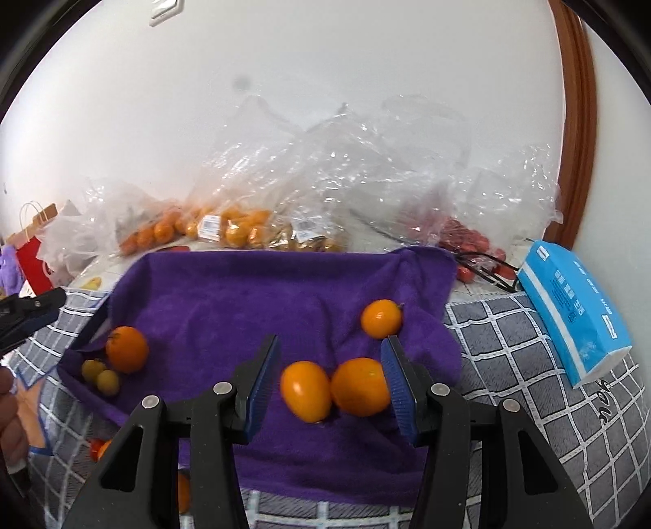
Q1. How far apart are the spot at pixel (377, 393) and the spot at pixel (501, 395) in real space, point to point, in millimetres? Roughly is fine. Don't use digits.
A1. One hundred ten millimetres

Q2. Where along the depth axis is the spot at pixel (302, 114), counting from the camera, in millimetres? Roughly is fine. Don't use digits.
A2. Three hundred thirty-four millimetres

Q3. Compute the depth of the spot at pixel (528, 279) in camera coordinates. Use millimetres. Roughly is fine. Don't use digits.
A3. Two hundred seventeen millimetres

